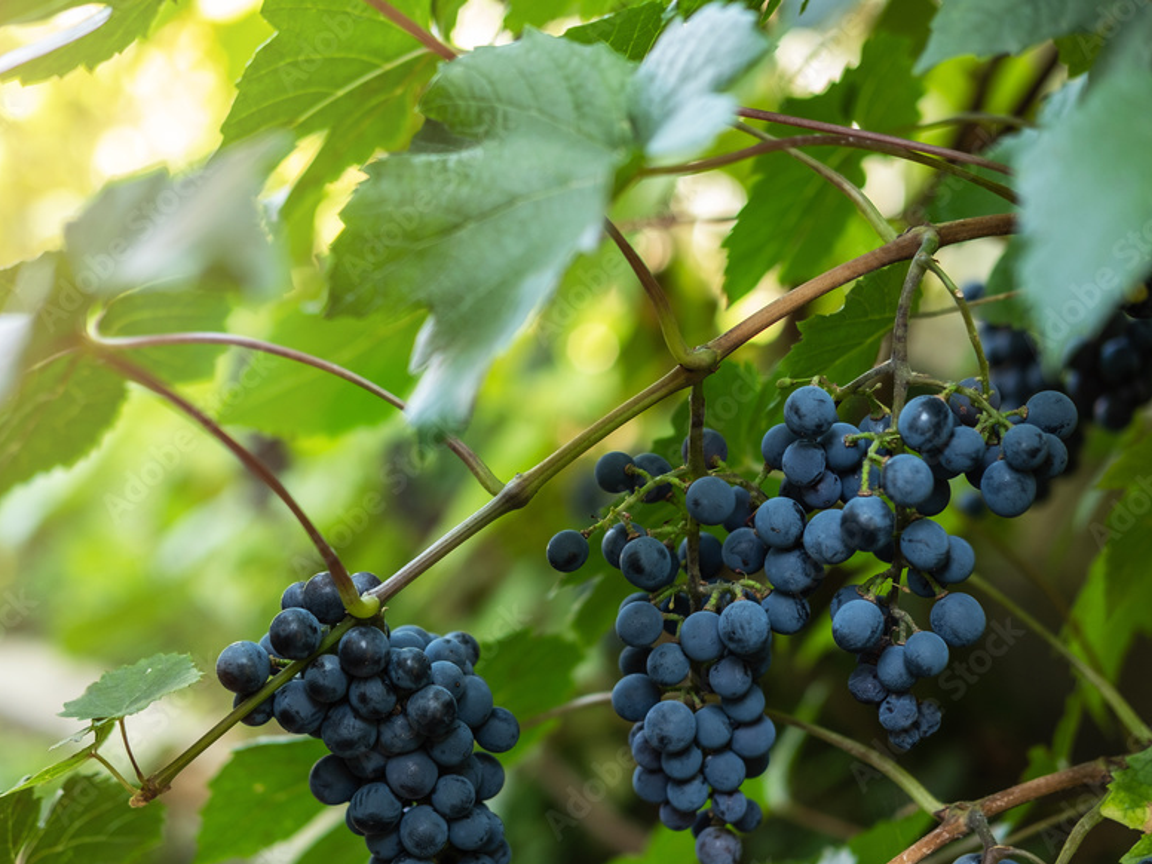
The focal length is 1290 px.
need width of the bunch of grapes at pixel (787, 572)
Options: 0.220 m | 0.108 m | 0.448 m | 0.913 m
0.108 m
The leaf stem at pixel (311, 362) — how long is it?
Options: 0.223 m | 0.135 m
0.135 m
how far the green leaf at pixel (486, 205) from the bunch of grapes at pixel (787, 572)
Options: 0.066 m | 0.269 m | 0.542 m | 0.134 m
0.134 m
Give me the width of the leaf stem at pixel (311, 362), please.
0.003 m
